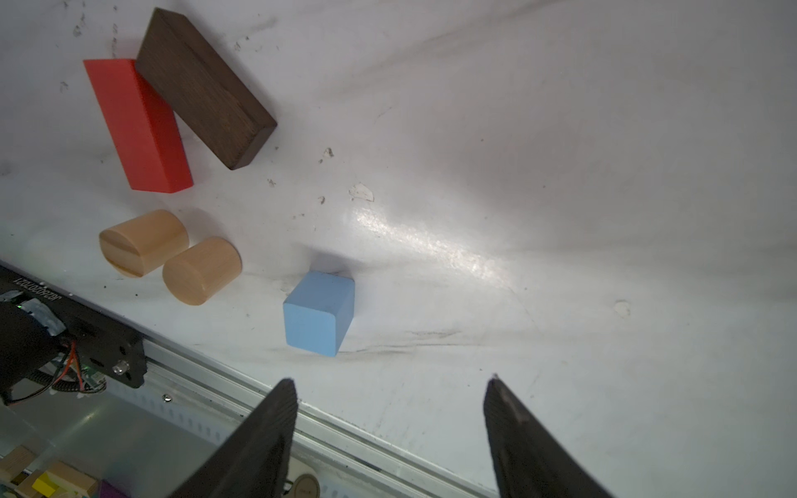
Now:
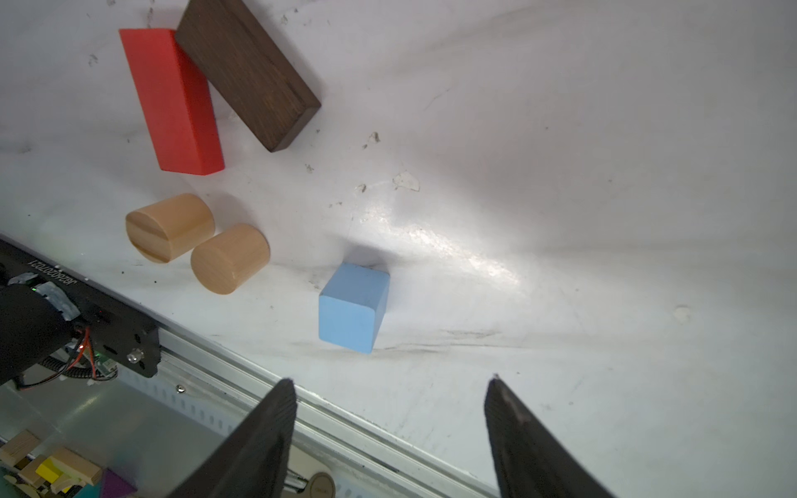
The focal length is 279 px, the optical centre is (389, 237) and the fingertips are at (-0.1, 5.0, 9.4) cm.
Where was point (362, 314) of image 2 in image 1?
[323, 319]
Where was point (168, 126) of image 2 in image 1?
[135, 148]
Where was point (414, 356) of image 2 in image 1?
[384, 357]
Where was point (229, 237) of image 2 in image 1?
[199, 250]
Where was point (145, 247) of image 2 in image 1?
[119, 263]
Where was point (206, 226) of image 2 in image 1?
[177, 241]
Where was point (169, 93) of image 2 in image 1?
[133, 118]
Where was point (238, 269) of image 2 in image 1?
[207, 281]
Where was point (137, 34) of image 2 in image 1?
[100, 64]
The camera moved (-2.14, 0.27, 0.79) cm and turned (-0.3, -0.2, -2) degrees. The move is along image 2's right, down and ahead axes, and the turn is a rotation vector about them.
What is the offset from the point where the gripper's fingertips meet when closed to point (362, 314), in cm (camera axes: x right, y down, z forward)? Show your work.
In image 1: (323, 319)
Lens distortion: small
With the camera's turn undone = (323, 319) rotated by (0.3, 0.2, 2) degrees = (321, 315)
Parallax in x = 321 - 362 = -41 px
Pixels from centre = 321 - 389 = -68 px
Depth = (focal length * move right - pixels from centre * move ahead) / parallax = (279 * (-2.14) - (-68) * 0.79) / (-41) = (-597.06 - (-53.72)) / (-41) = -543.34 / (-41) = 13.3 cm
Right of the camera ≈ -1.3 cm
Down from the camera ≈ 3.4 cm
From the fingertips = (right, down, depth) - fingertips = (-1.3, 3.4, 13.3) - (-0.1, 5.0, 9.4) = (-1.2, -1.6, 3.9) cm
Between the fingers? no
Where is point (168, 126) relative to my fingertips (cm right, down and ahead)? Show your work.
In image 1: (135, 148)
Lens distortion: small
With the camera's turn undone = (135, 148) rotated by (0.3, 0.2, 2) degrees = (140, 138)
Parallax in x = 140 - 168 = -28 px
Pixels from centre = 140 - 389 = -249 px
Depth = (focal length * move right - pixels from centre * move ahead) / parallax = (279 * (-2.14) - (-249) * 0.79) / (-28) = (-597.06 - (-196.71)) / (-28) = -400.35 / (-28) = 14.3 cm
Right of the camera ≈ -11.4 cm
Down from the camera ≈ -5.3 cm
From the fingertips = (right, down, depth) - fingertips = (-11.4, -5.3, 14.3) - (-0.1, 5.0, 9.4) = (-11.3, -10.3, 4.9) cm
Between the fingers? no
